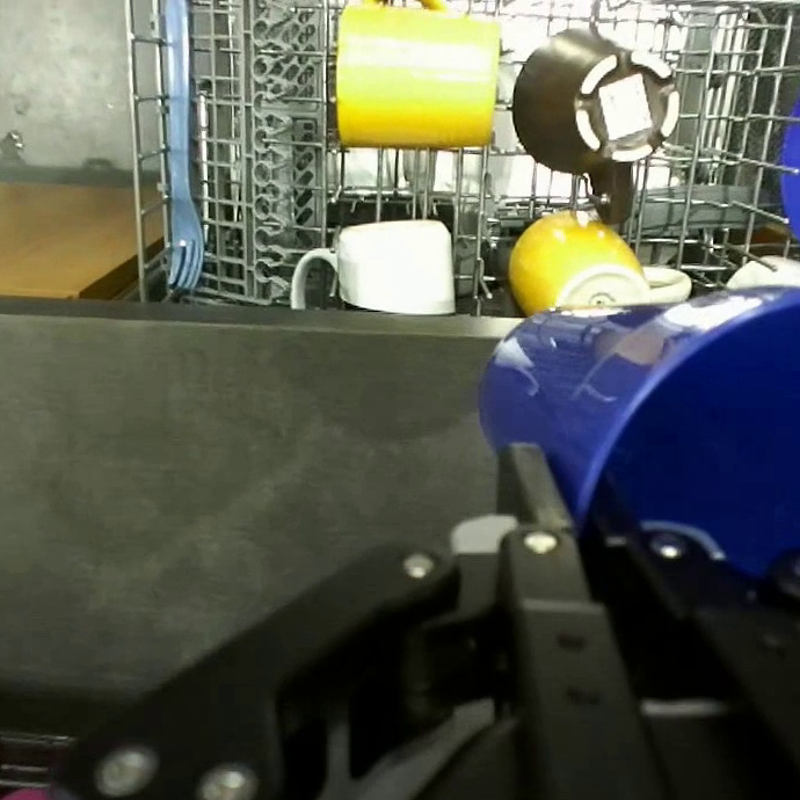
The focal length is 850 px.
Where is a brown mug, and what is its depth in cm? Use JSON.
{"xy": [571, 97], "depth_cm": 50.8}
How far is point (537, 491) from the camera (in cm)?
14.7
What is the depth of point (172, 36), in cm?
51.8
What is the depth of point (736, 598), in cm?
11.2
